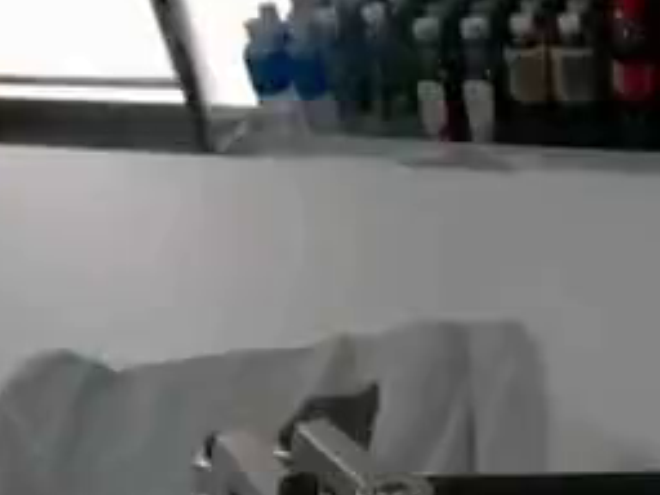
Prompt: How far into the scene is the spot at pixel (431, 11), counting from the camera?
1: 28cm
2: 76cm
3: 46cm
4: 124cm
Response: 4: 124cm

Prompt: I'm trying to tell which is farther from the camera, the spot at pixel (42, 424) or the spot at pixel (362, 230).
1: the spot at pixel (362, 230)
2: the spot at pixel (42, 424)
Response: 1: the spot at pixel (362, 230)

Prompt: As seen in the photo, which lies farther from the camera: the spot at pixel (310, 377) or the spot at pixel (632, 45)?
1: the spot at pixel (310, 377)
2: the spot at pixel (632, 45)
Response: 2: the spot at pixel (632, 45)

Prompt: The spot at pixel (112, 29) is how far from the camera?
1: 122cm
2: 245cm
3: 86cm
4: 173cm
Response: 2: 245cm

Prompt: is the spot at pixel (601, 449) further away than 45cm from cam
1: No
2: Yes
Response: 1: No

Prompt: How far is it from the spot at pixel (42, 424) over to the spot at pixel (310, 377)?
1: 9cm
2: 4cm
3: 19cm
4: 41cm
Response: 1: 9cm

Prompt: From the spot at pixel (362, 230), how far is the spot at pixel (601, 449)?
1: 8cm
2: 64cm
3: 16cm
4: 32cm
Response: 3: 16cm

